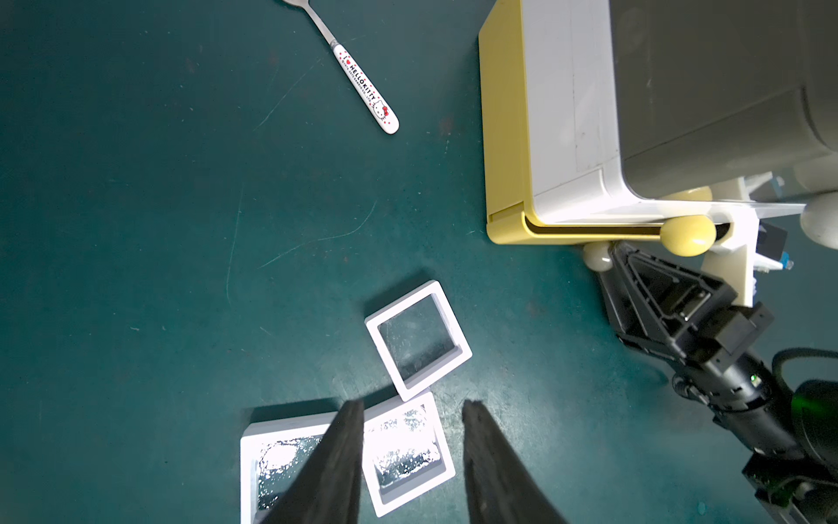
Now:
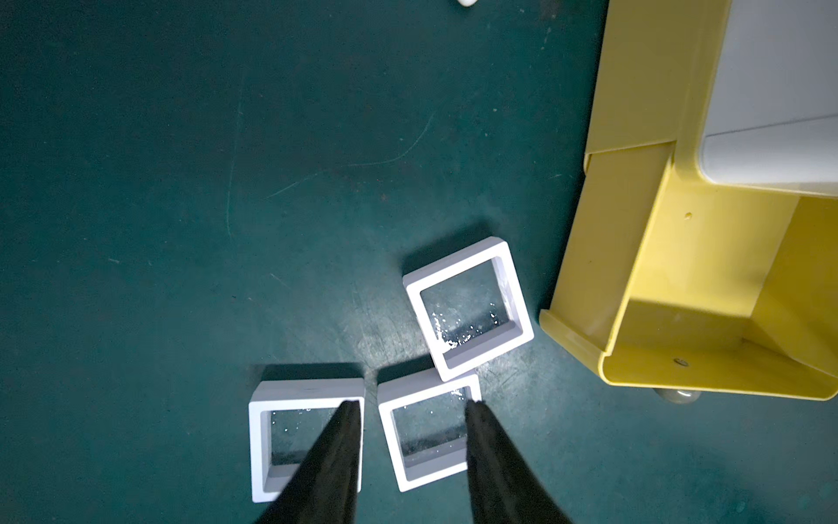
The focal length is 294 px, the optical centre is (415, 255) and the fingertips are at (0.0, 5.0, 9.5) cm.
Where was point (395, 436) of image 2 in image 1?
[372, 463]
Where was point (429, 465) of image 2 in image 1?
[401, 488]
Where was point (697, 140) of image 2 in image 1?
[531, 199]
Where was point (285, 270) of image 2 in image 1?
[271, 323]
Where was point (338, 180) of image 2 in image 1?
[311, 250]
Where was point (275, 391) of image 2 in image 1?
[264, 427]
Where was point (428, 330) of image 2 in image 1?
[388, 358]
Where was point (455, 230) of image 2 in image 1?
[402, 279]
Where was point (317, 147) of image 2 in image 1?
[295, 229]
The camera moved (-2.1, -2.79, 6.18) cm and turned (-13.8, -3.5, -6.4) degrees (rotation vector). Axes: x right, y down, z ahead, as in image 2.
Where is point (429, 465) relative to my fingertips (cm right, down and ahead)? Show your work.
In image 1: (401, 488)
Lens distortion: small
Without the rotation = (401, 488) rotated by (13.8, 3.5, 6.4) degrees = (401, 388)
Parallax in y = 388 − 465 = -77 px
Pixels from centre = 388 − 255 = 133 px
Depth = (focal length × move down − pixels from centre × move ahead) ÷ parallax = (294 × (-2.79) − 133 × 6.18) ÷ (-77) = (-820.26 − 821.94) ÷ (-77) = -1642.2 ÷ (-77) = 21.3 cm
Right of the camera ≈ 1.0 cm
Down from the camera ≈ 14.3 cm
Offset = (right, down, depth) − fingertips = (1.0, 14.3, 21.3) − (0.0, 5.0, 9.5) = (1.0, 9.3, 11.8) cm
If I closed now, would that point be between the fingertips? no
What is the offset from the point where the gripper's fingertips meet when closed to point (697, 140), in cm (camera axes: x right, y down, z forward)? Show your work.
In image 1: (531, 199)
Lens distortion: small
Without the rotation = (531, 199) rotated by (13.8, 3.5, 6.4) degrees = (572, 134)
Parallax in x = 572 − 697 = -125 px
Pixels from centre = 572 − 415 = 157 px
Depth = (focal length × move right − pixels from centre × move ahead) ÷ parallax = (294 × (-2.1) − 157 × 6.18) ÷ (-125) = (-617.4 − 970.26) ÷ (-125) = -1587.66 ÷ (-125) = 12.7 cm
Right of the camera ≈ 12.2 cm
Down from the camera ≈ -4.7 cm
Offset = (right, down, depth) − fingertips = (12.2, -4.7, 12.7) − (0.0, 5.0, 9.5) = (12.2, -9.7, 3.2) cm
If I closed now, would that point be between the fingertips? no
